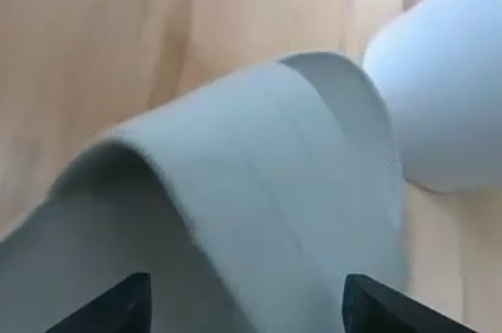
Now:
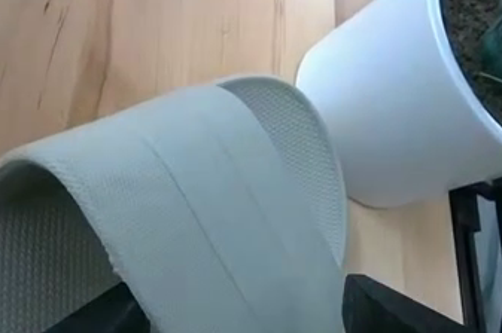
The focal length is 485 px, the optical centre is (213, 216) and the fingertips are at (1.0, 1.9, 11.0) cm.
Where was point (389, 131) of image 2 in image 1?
[455, 114]
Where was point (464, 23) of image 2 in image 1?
out of view
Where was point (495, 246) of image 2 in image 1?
out of view
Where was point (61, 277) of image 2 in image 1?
[147, 253]
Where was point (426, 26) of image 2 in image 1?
[501, 7]
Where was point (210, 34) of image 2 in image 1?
[282, 17]
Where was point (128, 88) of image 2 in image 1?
[205, 66]
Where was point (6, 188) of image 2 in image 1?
[96, 166]
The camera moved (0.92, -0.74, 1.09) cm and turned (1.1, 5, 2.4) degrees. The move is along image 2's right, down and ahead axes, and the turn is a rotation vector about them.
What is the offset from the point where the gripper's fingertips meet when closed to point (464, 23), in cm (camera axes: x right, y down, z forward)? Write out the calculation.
Match in image 1: out of view, so can't triangulate
Depth by eye: about 19.3 cm
Right of the camera: about 10.1 cm
Down from the camera: about -7.8 cm
Offset = (right, down, depth) - fingertips = (10.1, -7.8, 19.3) - (1.0, 1.9, 11.0) = (9.1, -9.7, 8.3) cm
Between the fingers? no
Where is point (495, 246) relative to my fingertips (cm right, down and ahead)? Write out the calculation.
Match in image 1: out of view, so can't triangulate
Depth by eye: about 28.9 cm
Right of the camera: about 17.0 cm
Down from the camera: about 1.8 cm
Offset = (right, down, depth) - fingertips = (17.0, 1.8, 28.9) - (1.0, 1.9, 11.0) = (16.0, -0.1, 17.9) cm
Between the fingers? no
